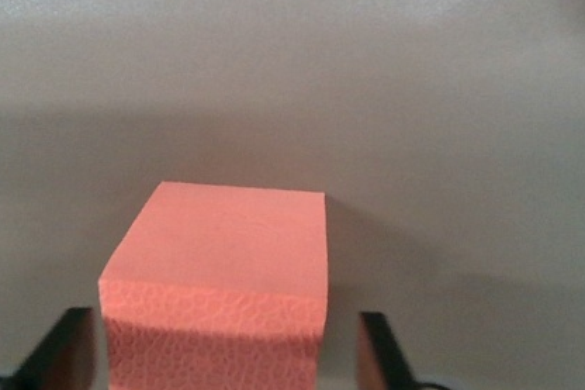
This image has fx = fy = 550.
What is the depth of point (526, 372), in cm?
21.2
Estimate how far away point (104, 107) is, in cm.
19.4
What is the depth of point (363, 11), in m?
0.173
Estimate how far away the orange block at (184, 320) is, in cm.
14.2
